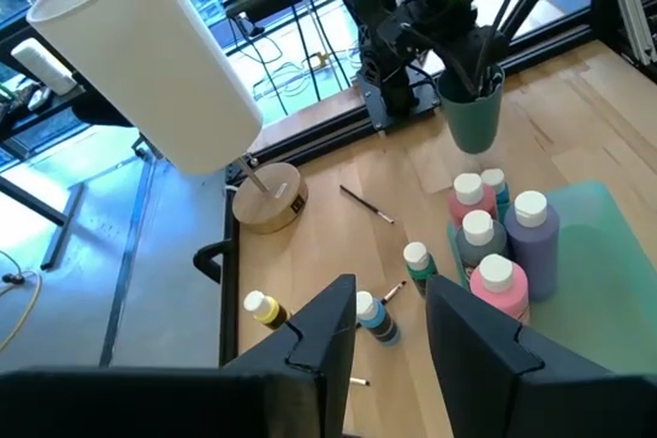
> Where, right or left, would the white lamp be in a left-right mirrored copy of the picture?
Right
> Which half of the frame is the worse place to drop a tool that must not touch the white lamp, left or right?
Left
